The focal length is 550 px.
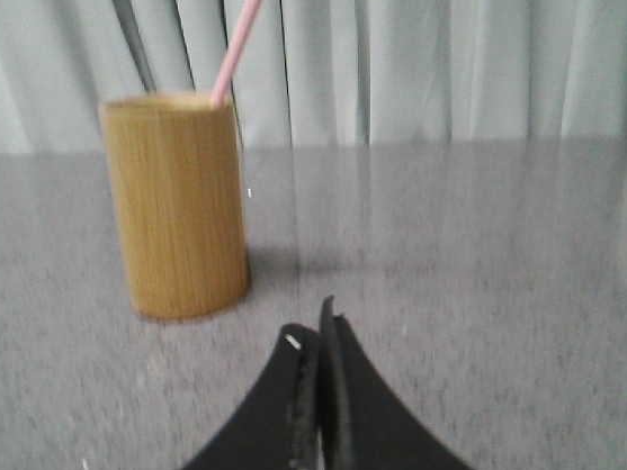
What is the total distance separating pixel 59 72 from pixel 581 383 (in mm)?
733

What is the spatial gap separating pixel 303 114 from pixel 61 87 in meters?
0.337

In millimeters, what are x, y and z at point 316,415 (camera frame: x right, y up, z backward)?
(1, -30, -95)

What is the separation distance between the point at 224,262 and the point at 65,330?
0.107 metres

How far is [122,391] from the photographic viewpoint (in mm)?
294

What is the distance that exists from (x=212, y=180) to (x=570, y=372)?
22.5 centimetres

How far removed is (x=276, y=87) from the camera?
2.440 feet

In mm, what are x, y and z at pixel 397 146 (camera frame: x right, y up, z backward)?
(114, 119, -745)

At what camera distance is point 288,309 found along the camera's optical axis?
36.3 cm

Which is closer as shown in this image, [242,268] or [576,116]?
[242,268]

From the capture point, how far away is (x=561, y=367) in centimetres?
29.6

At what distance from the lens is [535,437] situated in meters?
0.251

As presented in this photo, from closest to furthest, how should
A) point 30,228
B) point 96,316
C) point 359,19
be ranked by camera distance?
point 96,316 → point 30,228 → point 359,19

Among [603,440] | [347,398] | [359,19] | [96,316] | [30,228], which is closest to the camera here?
[347,398]

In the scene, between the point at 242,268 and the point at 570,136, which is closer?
the point at 242,268

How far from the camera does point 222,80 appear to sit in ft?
1.066

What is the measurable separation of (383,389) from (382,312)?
272mm

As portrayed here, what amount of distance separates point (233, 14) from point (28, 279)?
45.1 cm

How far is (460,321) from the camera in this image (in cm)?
34.1

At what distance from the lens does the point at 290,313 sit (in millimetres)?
360

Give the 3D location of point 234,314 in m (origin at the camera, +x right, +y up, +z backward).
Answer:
(-0.051, -0.051, -0.361)

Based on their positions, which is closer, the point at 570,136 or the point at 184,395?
the point at 184,395

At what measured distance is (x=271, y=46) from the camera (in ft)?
2.369
